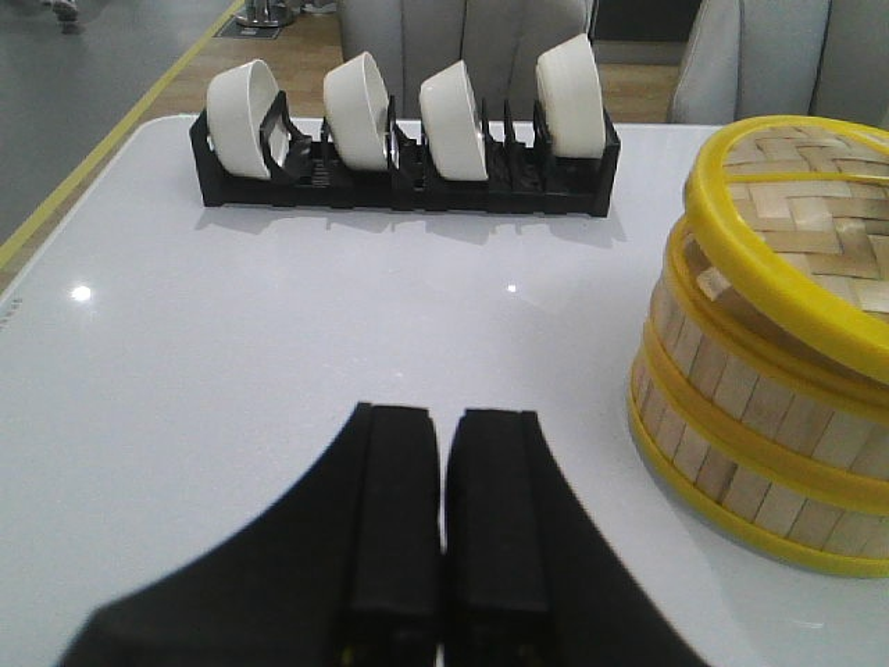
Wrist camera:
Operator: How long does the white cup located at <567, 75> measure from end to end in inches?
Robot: 4.2
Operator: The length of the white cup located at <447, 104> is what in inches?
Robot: 4.1
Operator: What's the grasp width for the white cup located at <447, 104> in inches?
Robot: 2.0
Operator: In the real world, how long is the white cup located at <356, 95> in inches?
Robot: 4.2
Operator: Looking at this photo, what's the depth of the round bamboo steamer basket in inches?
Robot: 13.5
